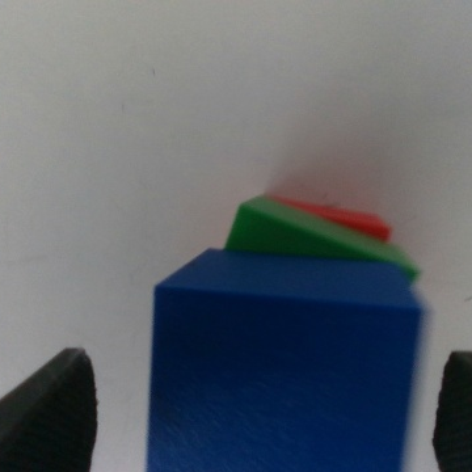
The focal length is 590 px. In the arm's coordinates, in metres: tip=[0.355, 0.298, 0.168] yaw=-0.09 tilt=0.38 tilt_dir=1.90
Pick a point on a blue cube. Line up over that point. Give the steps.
Blue cube: pixel (285, 367)
Where the gripper would land: (268, 379)
Gap right in the picture ~ 0.004 m
Gap up in the picture ~ 0.002 m
Picture right, in the arm's axes = (cos(yaw), sin(yaw)) = (cos(-0.09), sin(-0.09)) = (0.996, -0.090)
Picture up, in the arm's axes = (-sin(yaw), cos(yaw)) = (0.090, 0.996)
Move = gap right * picture right + gap up * picture up = 0.004 * (0.996, -0.090) + 0.002 * (0.090, 0.996) = (0.004, 0.002) m
Goal = tip + move = (0.355, 0.298) + (0.004, 0.002) = (0.359, 0.300) m
Distance to move = sqrt(0.004**2 + 0.002**2) = 0.004 m
Lined up to begin with (within 0.02 m)? 0.004 < 0.02, so yes
